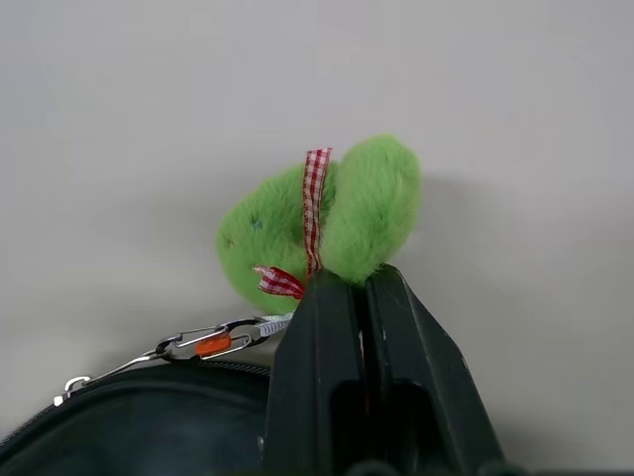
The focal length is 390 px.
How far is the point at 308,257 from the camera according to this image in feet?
0.32

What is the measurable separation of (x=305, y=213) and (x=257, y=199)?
0.048 ft

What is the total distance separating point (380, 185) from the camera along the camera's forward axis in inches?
3.21

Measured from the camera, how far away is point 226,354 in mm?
114

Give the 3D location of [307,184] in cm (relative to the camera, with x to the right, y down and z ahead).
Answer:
(-0.1, -1.4, 10.1)

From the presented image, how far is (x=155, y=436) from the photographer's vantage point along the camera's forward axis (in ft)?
0.33

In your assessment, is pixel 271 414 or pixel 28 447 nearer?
pixel 271 414

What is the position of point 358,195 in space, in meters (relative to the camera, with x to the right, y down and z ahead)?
(0.010, -0.009, 0.083)

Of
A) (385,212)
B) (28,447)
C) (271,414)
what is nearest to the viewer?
(271,414)

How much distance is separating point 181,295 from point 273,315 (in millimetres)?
41

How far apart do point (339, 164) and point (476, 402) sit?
0.06 meters

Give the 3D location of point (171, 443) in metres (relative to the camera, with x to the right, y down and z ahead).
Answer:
(-0.036, 0.053, 0.100)

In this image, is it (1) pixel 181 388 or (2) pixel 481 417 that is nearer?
(2) pixel 481 417

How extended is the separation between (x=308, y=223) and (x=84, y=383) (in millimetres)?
91

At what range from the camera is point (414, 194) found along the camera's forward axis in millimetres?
85

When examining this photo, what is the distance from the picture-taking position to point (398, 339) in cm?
6.7

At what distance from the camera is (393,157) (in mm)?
86

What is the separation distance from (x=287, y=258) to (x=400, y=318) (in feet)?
0.12

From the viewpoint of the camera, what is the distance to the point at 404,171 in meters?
0.08

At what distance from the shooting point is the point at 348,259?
0.269 ft

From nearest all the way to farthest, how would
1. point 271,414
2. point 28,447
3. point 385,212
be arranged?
point 271,414, point 385,212, point 28,447

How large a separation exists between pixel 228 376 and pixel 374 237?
53 mm

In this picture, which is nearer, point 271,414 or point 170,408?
point 271,414
